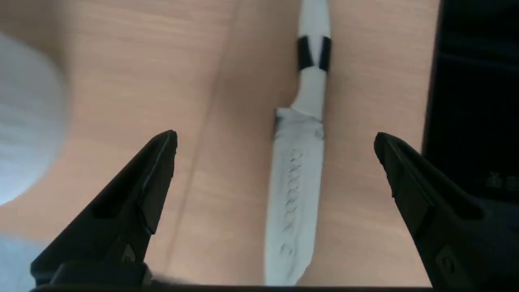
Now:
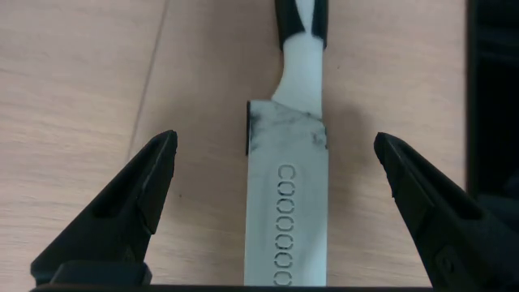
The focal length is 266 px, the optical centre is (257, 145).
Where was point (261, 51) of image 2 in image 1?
[286, 75]
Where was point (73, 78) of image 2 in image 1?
[167, 89]
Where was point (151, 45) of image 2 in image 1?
[215, 69]
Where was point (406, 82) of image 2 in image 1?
[384, 98]
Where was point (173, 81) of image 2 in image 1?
[228, 93]
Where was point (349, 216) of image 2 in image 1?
[337, 184]
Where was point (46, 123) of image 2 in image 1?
[152, 116]
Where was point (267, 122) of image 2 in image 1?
[286, 121]
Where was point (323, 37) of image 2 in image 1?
[327, 68]
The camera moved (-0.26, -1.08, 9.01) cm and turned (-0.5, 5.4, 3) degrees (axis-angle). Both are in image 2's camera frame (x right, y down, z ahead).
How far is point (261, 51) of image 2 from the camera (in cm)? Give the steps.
Same point in image 1: (286, 75)
Lens distortion: small
Without the rotation = (286, 75) rotated by (0.5, -5.4, -3) degrees = (257, 72)
Disparity in y = 72 - 51 = 21 px
Pixels from centre = 72 - 145 = -73 px
Depth = (focal length * move down - pixels from centre * move ahead) / disparity = (266 * (-1.08) - (-73) * 9.01) / 21 = (-287.28 - (-657.73)) / 21 = 370.45 / 21 = 17.6 cm
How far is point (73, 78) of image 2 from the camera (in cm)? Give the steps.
Same point in image 1: (167, 89)
Lens distortion: small
Without the rotation = (167, 89) rotated by (0.5, -5.4, -3) degrees = (135, 90)
Disparity in x = 135 - 73 = 62 px
Pixels from centre = 135 - 257 = -122 px
Depth = (focal length * move right - pixels from centre * move ahead) / disparity = (266 * (-0.26) - (-122) * 9.01) / 62 = (-69.16 - (-1099.22)) / 62 = 1030.06 / 62 = 16.6 cm
